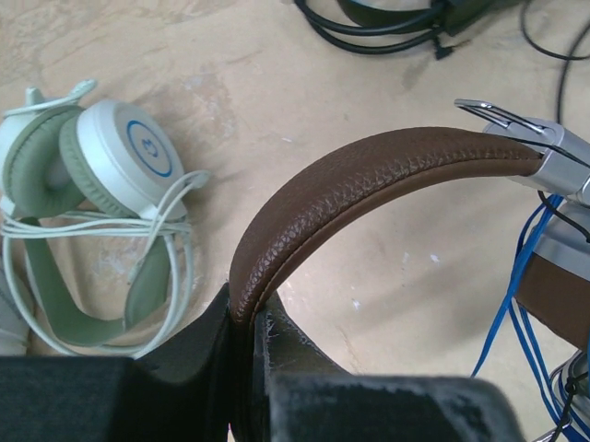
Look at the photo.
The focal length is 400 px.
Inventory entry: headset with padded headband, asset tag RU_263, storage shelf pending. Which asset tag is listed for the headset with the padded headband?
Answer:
RU_263
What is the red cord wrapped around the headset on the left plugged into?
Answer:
That cord is whitish, not red, and no plugged-in end is visible.
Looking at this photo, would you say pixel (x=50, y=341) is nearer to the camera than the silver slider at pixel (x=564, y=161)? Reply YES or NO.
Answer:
NO
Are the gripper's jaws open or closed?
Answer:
The gripper is closed on something between its jaws.
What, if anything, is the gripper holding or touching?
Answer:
It is holding the brown, leather-like headband of a headset.
